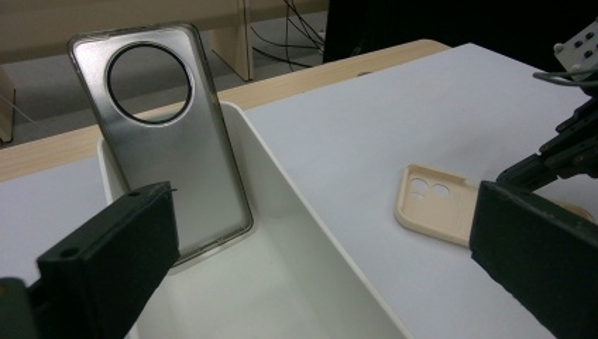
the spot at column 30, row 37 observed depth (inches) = 48.1
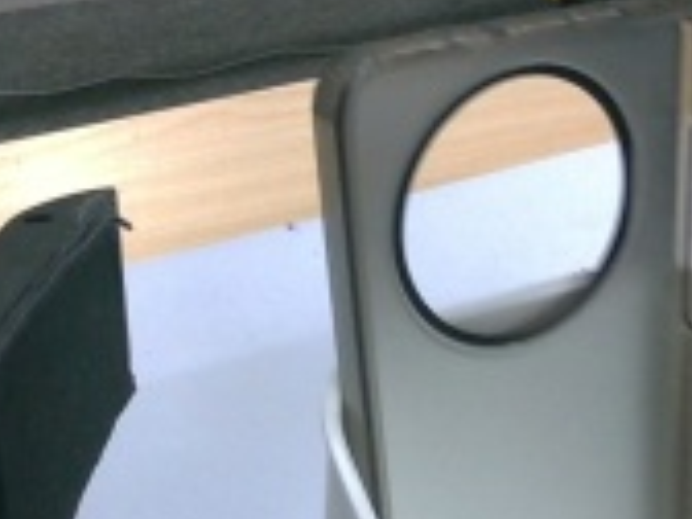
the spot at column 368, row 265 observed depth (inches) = 5.7
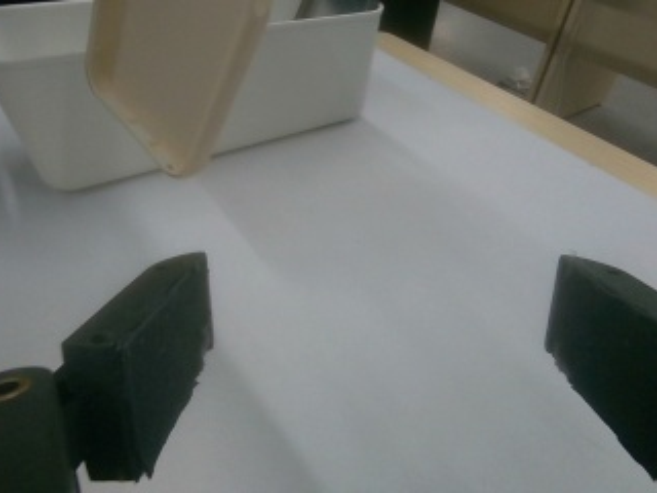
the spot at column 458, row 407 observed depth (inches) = 8.3
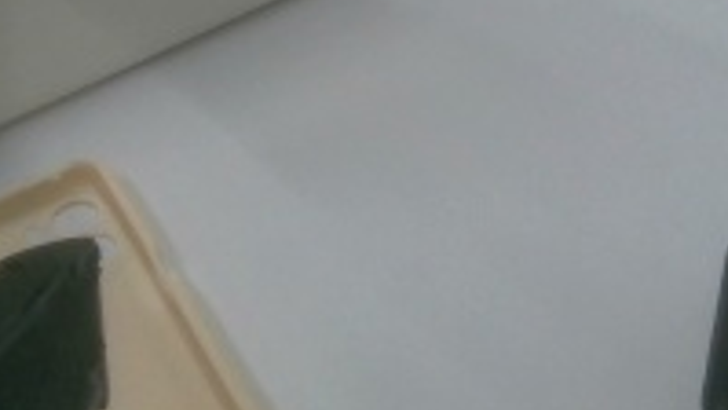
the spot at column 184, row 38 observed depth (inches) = 14.0
